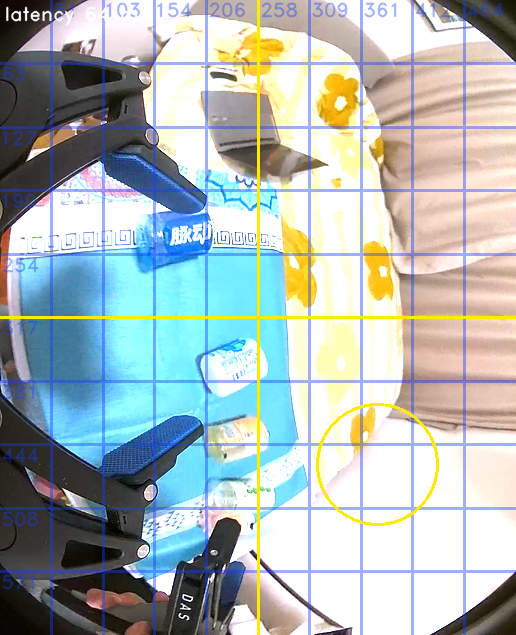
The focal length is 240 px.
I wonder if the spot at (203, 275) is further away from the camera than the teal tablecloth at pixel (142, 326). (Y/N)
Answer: Y.
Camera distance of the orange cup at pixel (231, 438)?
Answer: 304 mm.
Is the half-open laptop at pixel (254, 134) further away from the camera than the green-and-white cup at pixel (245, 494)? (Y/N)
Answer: Y.
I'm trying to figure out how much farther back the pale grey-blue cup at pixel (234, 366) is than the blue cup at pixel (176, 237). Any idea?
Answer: 52 mm.
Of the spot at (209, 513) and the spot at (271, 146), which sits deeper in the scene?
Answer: The spot at (271, 146).
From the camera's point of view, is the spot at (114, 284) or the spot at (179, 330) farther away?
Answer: The spot at (179, 330).
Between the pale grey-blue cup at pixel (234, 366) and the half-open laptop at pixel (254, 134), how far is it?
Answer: 708 mm.
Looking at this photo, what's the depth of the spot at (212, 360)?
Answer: 299 mm.
